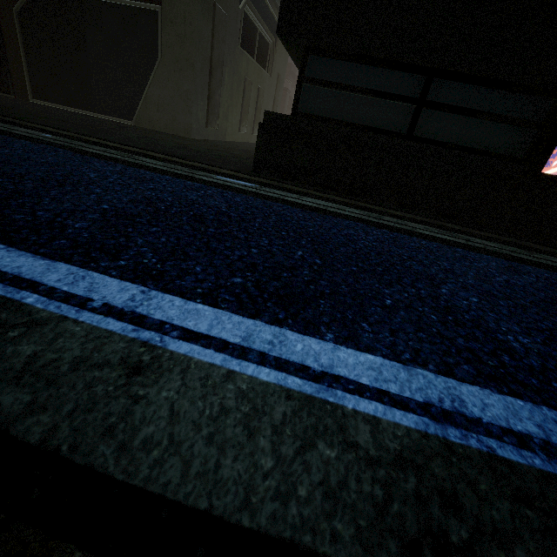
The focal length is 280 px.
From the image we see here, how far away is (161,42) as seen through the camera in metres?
8.38

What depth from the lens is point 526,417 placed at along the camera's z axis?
1047mm

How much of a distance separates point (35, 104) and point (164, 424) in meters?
13.3

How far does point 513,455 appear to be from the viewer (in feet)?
2.91

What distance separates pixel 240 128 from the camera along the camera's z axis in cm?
1312

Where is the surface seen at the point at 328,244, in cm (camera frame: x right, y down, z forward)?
(43, -29, 239)

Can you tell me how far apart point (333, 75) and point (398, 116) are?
1.24m

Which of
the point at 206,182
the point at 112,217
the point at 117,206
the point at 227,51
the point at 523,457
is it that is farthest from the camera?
the point at 227,51

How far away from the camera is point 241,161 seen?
6250mm

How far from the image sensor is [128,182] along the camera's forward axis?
2.94m

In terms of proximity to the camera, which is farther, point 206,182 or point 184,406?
point 206,182

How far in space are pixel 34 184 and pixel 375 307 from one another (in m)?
2.84

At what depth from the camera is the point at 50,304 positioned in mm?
1088

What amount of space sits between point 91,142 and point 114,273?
194 inches

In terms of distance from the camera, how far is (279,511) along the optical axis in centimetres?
66

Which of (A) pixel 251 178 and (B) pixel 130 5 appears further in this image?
(B) pixel 130 5

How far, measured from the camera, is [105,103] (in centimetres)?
954

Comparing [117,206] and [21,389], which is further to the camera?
[117,206]

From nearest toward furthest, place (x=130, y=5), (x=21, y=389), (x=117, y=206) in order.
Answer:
(x=21, y=389), (x=117, y=206), (x=130, y=5)

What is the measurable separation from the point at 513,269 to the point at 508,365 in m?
2.08

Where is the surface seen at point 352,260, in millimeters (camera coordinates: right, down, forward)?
(572, -139, 2166)

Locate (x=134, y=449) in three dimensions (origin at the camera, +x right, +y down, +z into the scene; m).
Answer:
(-0.37, 0.44, 0.72)

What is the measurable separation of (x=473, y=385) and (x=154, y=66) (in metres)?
11.4
